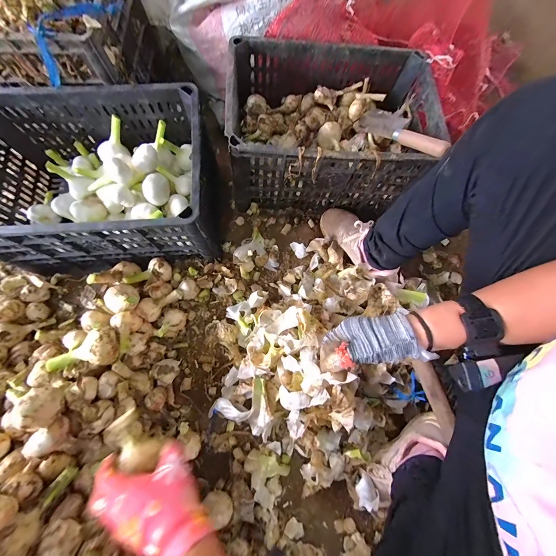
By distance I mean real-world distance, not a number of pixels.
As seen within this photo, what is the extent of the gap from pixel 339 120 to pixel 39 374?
2.722ft

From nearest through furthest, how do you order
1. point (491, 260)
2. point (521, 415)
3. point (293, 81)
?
point (521, 415) → point (491, 260) → point (293, 81)

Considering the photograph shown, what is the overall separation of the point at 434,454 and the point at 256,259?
525 millimetres

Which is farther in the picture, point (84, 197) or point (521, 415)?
point (84, 197)

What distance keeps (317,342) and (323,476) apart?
27.5 cm

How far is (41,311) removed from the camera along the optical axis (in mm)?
565

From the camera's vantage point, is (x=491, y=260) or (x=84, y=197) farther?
(x=84, y=197)

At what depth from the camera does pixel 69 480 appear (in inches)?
15.68

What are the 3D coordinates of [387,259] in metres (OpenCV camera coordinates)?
(0.224, -0.037, 0.522)

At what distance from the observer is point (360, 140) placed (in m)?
0.575

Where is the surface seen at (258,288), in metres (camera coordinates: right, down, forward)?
(-0.048, 0.024, 0.619)

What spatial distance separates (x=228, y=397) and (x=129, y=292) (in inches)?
11.96

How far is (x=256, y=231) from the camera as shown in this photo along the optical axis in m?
0.644

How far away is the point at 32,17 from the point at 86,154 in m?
0.229

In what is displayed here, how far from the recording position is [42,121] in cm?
51.4

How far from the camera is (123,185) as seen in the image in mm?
489

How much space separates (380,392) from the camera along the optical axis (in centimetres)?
52.2

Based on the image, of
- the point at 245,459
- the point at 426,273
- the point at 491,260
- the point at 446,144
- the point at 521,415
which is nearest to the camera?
the point at 521,415

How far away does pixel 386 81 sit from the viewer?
60.6cm

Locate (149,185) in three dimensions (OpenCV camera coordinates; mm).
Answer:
(-259, -188, 514)

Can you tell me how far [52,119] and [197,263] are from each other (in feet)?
1.297

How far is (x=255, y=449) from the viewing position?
21.21 inches

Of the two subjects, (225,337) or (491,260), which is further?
(225,337)
